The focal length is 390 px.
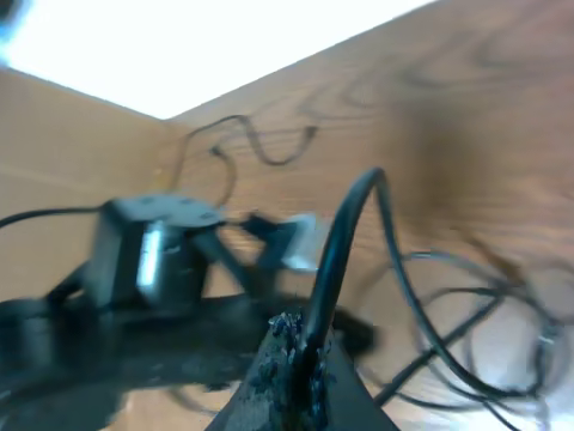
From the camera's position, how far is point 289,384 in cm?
6.4

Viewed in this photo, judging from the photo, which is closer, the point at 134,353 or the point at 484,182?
the point at 134,353

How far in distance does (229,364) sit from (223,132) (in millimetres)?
653

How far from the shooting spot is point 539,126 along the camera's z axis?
0.403 m

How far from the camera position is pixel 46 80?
85.6 cm

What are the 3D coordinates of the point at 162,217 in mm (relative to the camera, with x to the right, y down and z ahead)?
(-72, 1, 225)

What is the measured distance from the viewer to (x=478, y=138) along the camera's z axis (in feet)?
1.467

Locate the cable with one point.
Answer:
(341, 244)

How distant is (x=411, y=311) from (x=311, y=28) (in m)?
0.448

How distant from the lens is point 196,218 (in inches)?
9.35

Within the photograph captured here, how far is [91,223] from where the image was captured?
0.915 metres

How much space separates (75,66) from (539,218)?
0.877m

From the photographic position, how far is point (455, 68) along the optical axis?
48.0cm

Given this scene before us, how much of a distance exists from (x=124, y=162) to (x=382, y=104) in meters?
0.684

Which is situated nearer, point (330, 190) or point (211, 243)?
point (211, 243)

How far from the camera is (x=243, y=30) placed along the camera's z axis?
0.630 meters

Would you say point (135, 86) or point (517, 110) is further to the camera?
point (135, 86)

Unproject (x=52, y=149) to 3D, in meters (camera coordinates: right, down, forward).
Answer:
(-0.521, -0.147, 0.863)
